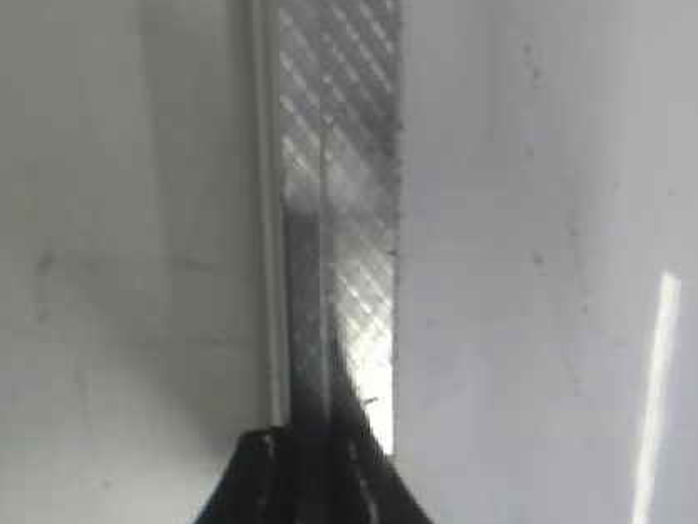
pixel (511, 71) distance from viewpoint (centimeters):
10.6
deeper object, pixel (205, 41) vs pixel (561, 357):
pixel (561, 357)
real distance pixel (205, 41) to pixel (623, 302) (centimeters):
7.0
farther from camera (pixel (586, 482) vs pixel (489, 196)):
pixel (586, 482)
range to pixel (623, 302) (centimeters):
12.3
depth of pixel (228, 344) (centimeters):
11.0
